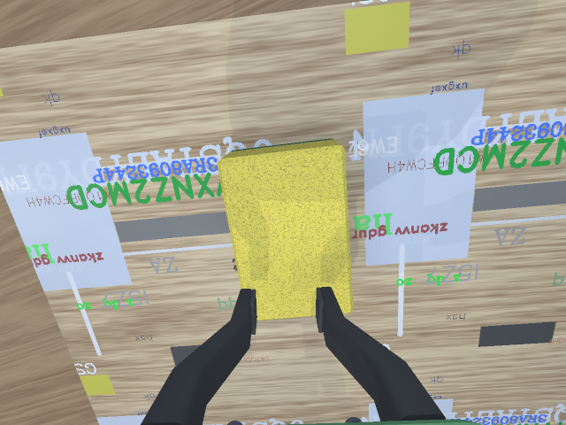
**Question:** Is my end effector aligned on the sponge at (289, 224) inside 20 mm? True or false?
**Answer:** false

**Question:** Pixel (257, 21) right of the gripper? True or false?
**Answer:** false

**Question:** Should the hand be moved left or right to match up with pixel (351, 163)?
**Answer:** right

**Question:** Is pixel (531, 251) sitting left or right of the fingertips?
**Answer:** right

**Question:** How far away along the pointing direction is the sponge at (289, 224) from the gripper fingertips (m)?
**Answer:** 0.018 m

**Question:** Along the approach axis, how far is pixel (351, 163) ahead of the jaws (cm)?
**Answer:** 5.4 cm

